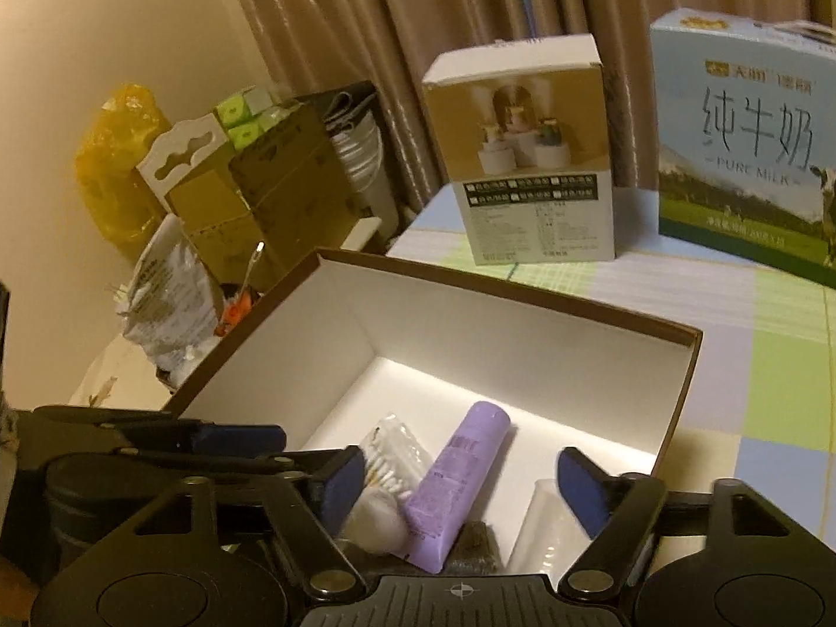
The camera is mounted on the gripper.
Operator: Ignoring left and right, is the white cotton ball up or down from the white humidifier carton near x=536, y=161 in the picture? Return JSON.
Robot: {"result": "down"}
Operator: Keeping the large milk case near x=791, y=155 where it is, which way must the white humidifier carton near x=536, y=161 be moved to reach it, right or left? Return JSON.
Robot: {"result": "right"}
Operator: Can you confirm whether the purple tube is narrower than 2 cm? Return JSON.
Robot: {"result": false}
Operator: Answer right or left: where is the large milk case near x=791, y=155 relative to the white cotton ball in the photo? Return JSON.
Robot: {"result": "right"}
